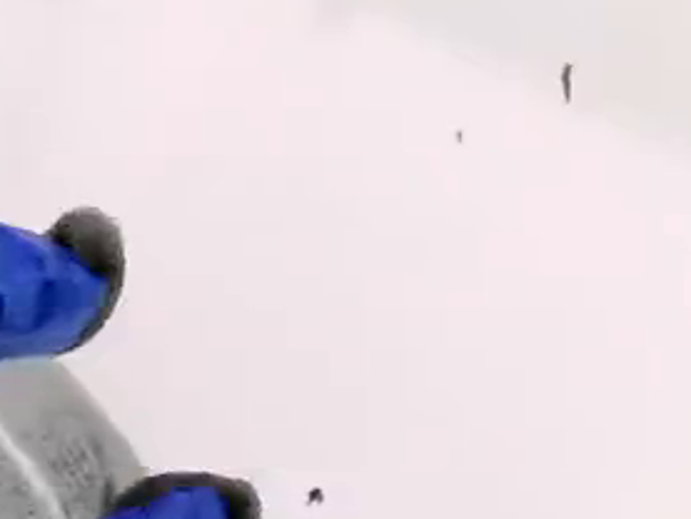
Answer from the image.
- estimated depth of pixel (647, 368): 14.9 cm.
- camera depth of pixel (148, 28): 29.2 cm.
- pixel (502, 8)-pixel (255, 88) closer to camera: Pixel (502, 8).
- deeper object, pixel (183, 91) vs pixel (155, 420): Pixel (183, 91).
- point-to-point distance pixel (183, 91)–pixel (385, 395): 11.6 cm.
- pixel (385, 395) range from camera: 17.7 cm.
